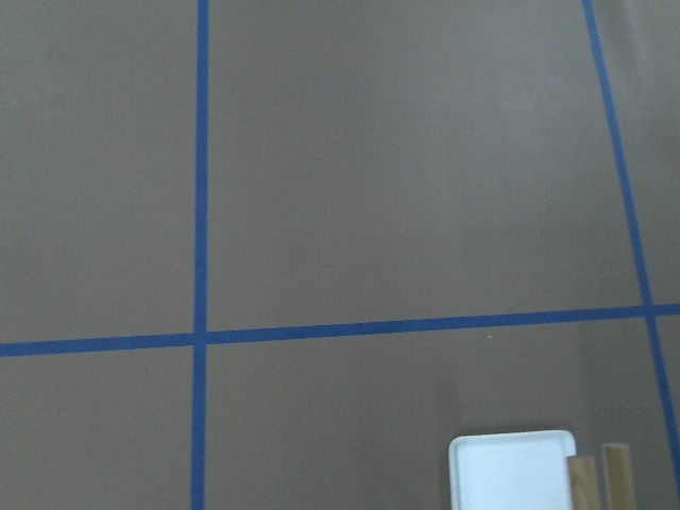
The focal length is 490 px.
What distance separates the spot at pixel (x=219, y=266) from the camera? No need to be exact. Answer: The spot at pixel (x=219, y=266) sits 414 mm from the camera.
If I'm looking through this camera, how far away is the spot at pixel (x=611, y=173)? No need to be exact. Answer: The depth of the spot at pixel (x=611, y=173) is 486 mm.
What is the depth value of the spot at pixel (x=401, y=165)? No need to be exact. Answer: Along the camera's viewing axis, the spot at pixel (x=401, y=165) is 458 mm out.
quick q: the spot at pixel (x=597, y=34) under 400 mm from the cam? Answer: no
